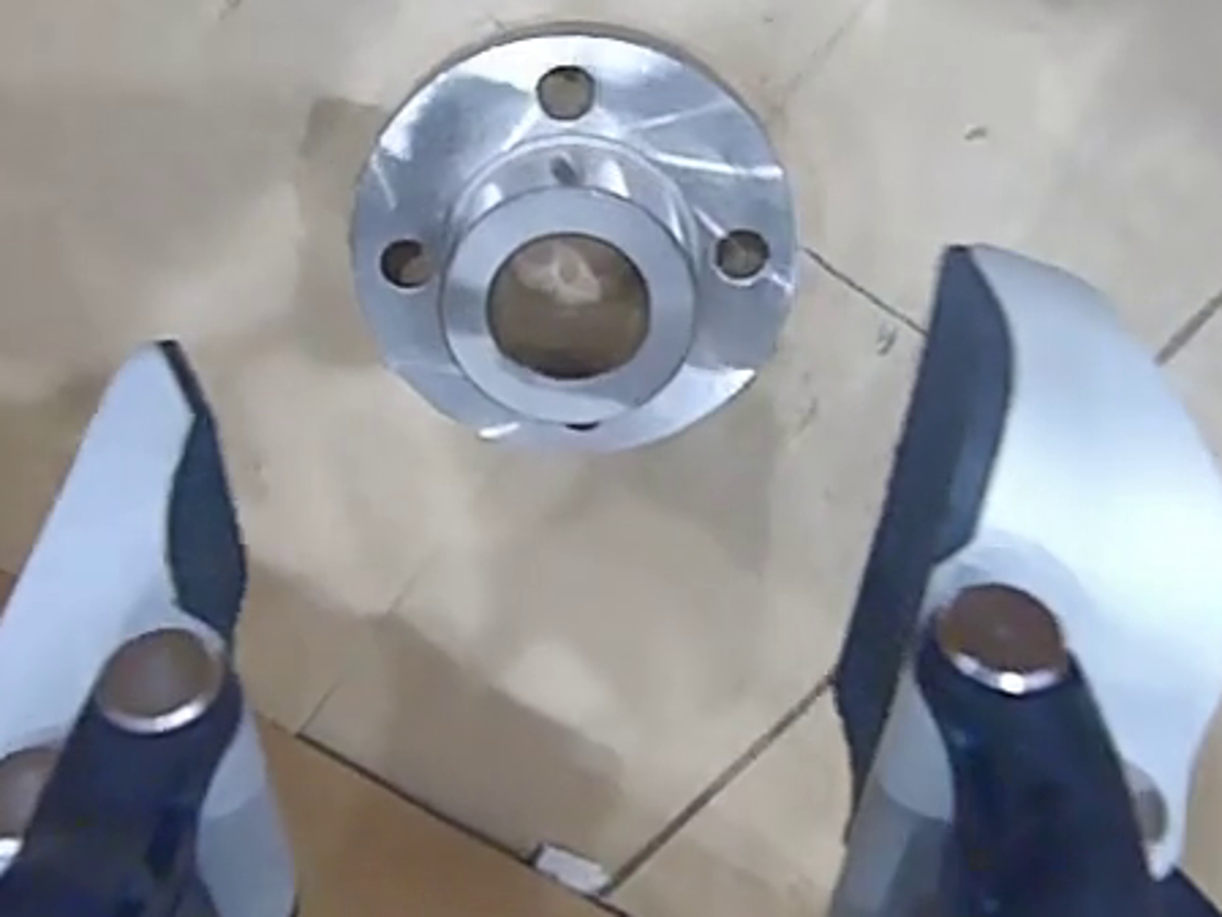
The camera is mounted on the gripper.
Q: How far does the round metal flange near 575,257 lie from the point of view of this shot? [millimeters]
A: 172 millimeters
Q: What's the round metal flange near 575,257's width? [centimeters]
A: 6 centimeters
